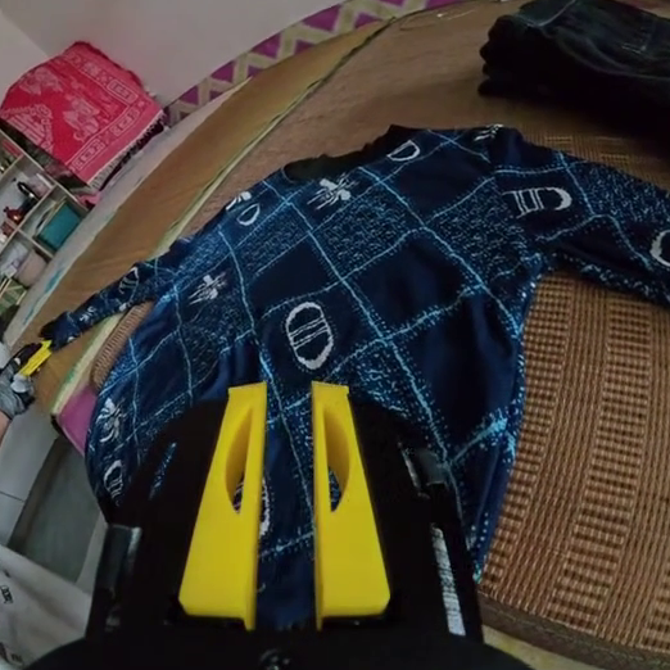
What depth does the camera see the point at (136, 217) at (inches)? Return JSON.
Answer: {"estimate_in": 45.2}
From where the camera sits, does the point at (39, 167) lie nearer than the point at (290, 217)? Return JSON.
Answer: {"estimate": false}
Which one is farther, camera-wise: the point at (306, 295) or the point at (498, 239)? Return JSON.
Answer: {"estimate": "point at (306, 295)"}
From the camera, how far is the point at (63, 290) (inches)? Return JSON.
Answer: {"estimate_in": 47.2}
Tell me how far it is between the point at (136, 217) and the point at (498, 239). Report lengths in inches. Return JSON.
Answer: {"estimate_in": 48.3}
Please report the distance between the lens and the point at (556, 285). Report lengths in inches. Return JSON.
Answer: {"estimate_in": 11.7}
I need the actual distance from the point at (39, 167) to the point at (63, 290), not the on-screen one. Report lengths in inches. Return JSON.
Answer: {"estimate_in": 73.8}
